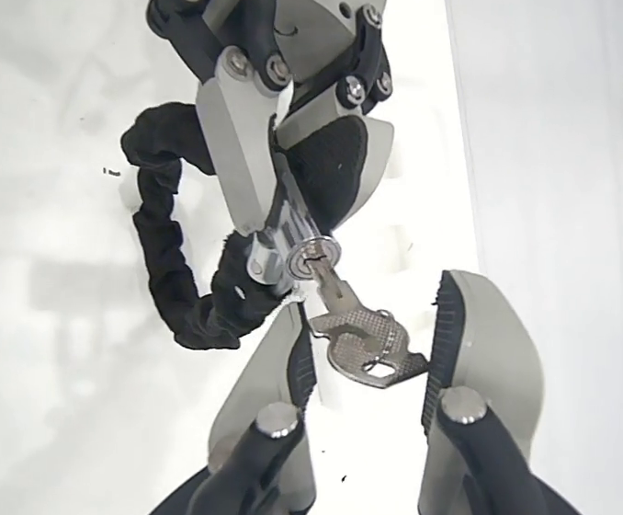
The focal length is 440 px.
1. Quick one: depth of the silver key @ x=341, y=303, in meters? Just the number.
0.129
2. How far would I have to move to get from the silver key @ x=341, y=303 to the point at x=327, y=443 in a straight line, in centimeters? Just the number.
36.2
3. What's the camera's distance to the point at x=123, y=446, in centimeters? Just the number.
36.6
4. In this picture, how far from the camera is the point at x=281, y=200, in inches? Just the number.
6.0
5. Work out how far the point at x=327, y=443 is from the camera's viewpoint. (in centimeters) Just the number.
44.3
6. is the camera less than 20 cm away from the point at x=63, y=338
No
